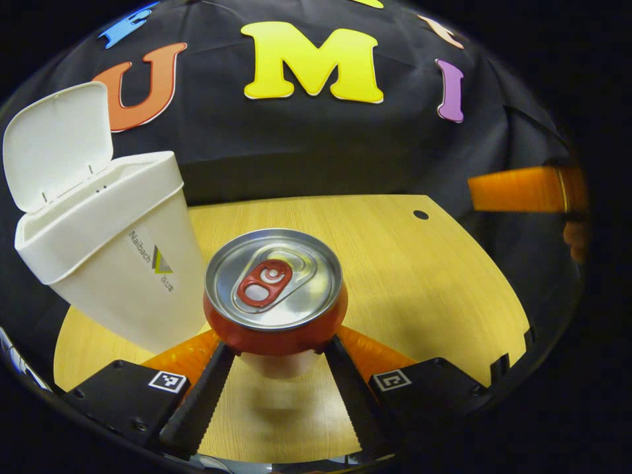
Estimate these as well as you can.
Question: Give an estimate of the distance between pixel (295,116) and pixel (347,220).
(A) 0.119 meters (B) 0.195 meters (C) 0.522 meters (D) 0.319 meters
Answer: (D) 0.319 meters

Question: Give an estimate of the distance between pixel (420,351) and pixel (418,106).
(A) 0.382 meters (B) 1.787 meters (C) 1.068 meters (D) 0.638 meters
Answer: (D) 0.638 meters

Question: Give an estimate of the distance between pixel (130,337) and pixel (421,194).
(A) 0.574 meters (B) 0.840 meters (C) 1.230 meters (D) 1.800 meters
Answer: (B) 0.840 meters

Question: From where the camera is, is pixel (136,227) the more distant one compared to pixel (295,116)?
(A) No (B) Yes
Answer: (A) No

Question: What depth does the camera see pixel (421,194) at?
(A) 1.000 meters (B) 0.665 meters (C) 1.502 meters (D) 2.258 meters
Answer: (B) 0.665 meters

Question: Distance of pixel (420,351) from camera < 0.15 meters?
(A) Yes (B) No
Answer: (B) No

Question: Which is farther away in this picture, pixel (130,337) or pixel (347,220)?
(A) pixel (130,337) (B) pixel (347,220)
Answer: (B) pixel (347,220)

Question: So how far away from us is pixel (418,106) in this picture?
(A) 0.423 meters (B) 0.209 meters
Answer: (A) 0.423 meters

